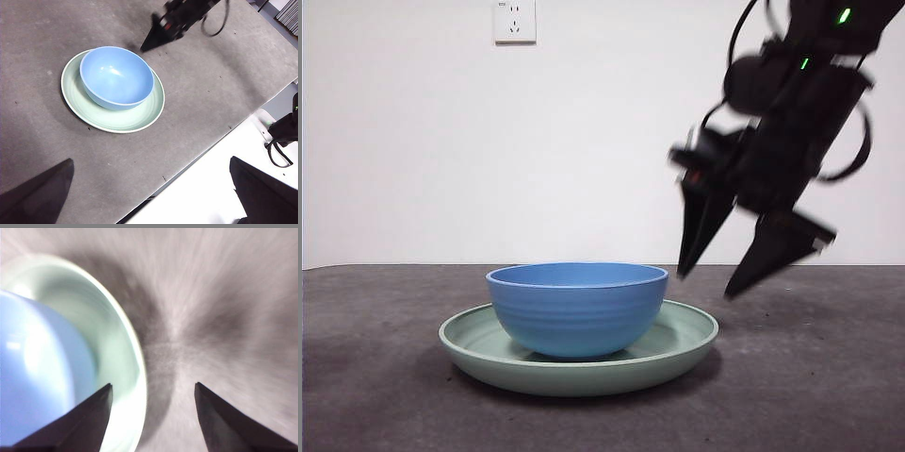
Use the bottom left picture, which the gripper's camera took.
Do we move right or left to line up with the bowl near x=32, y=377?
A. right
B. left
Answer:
B
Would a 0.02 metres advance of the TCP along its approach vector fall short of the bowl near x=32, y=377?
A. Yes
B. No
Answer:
A
